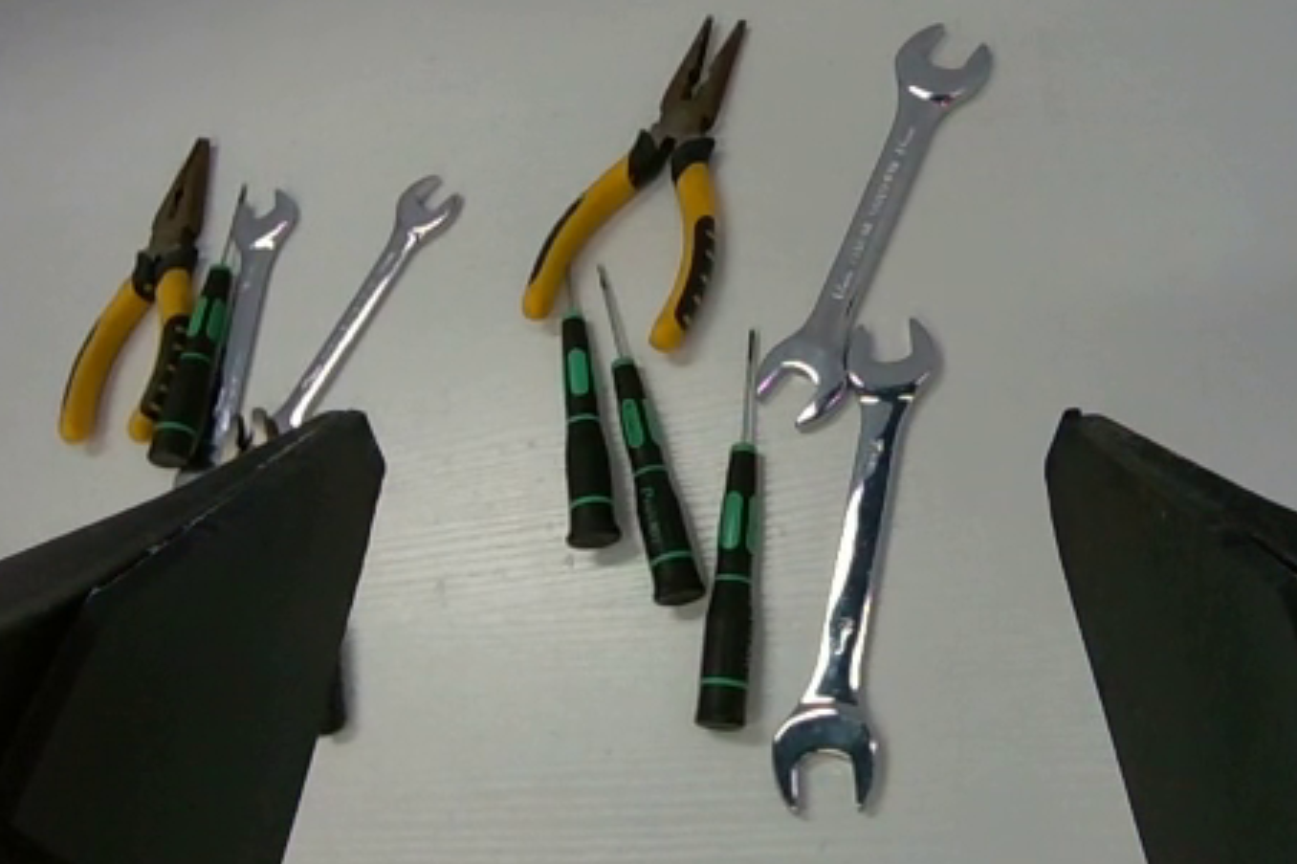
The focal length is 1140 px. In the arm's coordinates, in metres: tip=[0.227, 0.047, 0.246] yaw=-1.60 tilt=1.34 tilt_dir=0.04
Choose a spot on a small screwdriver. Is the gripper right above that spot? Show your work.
Small screwdriver: at (652, 492)
Going straight down, the gripper lands at: (920, 691)
Offset right in the image ≈ -0.088 m
Offset up in the image ≈ 0.069 m
Image right, in the arm's axes = (cos(yaw), sin(yaw)) = (cos(-1.60), sin(-1.60)) = (-0.029, -1.000)
Image up, in the arm's axes = (-sin(yaw), cos(yaw)) = (1.000, -0.029)
Move = offset right × image right + offset up × image up = -0.088 × (-0.029, -1.000) + 0.069 × (1.000, -0.029) = (0.072, 0.086) m
New position = tip + move = (0.227, 0.047) + (0.072, 0.086) = (0.299, 0.133) m
Length of the move = √(0.072² + 0.086²) = 0.112 m
Lined up (within 0.02 m)? 0.112 ≥ 0.02, so no
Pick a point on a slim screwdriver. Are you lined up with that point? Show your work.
Slim screwdriver: at (589, 463)
Going straight down, the gripper lands at: (920, 691)
Offset right in the image ≈ -0.112 m
Offset up in the image ≈ 0.082 m
Image right, in the arm's axes = (cos(yaw), sin(yaw)) = (cos(-1.60), sin(-1.60)) = (-0.029, -1.000)
Image up, in the arm's axes = (-sin(yaw), cos(yaw)) = (1.000, -0.029)
Move = offset right × image right + offset up × image up = -0.112 × (-0.029, -1.000) + 0.082 × (1.000, -0.029) = (0.085, 0.110) m
New position = tip + move = (0.227, 0.047) + (0.085, 0.110) = (0.312, 0.157) m
Length of the move = √(0.085² + 0.110²) = 0.139 m
Lined up (within 0.02 m)? 0.139 ≥ 0.02, so no
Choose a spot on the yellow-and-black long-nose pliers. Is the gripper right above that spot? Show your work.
Yellow-and-black long-nose pliers: at (678, 142)
Going straight down, the gripper lands at: (920, 691)
Offset right in the image ≈ -0.081 m
Offset up in the image ≈ 0.221 m
Image right, in the arm's axes = (cos(yaw), sin(yaw)) = (cos(-1.60), sin(-1.60)) = (-0.029, -1.000)
Image up, in the arm's axes = (-sin(yaw), cos(yaw)) = (1.000, -0.029)
Move = offset right × image right + offset up × image up = -0.081 × (-0.029, -1.000) + 0.221 × (1.000, -0.029) = (0.223, 0.075) m
New position = tip + move = (0.227, 0.047) + (0.223, 0.075) = (0.450, 0.122) m
Length of the move = √(0.223² + 0.075²) = 0.235 m
Lined up (within 0.02 m)? 0.235 ≥ 0.02, so no
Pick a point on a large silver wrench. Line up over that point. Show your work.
Large silver wrench: at (813, 354)
Going straight down, the gripper lands at: (920, 691)
Offset right in the image ≈ -0.030 m
Offset up in the image ≈ 0.120 m
Image right, in the arm's axes = (cos(yaw), sin(yaw)) = (cos(-1.60), sin(-1.60)) = (-0.029, -1.000)
Image up, in the arm's axes = (-sin(yaw), cos(yaw)) = (1.000, -0.029)
Move = offset right × image right + offset up × image up = -0.030 × (-0.029, -1.000) + 0.120 × (1.000, -0.029) = (0.121, 0.027) m
New position = tip + move = (0.227, 0.047) + (0.121, 0.027) = (0.348, 0.074) m
Length of the move = √(0.121² + 0.027²) = 0.124 m
Lined up before the move (within 0.02 m)? 0.124 ≥ 0.02, so no
